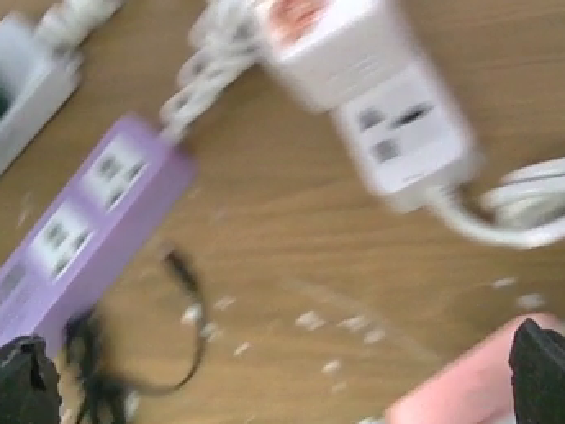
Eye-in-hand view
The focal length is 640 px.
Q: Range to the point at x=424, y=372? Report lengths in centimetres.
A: 29.5
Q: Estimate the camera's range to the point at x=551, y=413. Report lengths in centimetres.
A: 8.6
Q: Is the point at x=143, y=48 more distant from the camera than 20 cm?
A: Yes
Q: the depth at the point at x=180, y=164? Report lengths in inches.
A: 14.3
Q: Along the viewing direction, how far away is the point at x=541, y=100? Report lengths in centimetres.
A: 30.4
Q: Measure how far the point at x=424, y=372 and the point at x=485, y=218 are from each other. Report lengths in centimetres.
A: 7.5
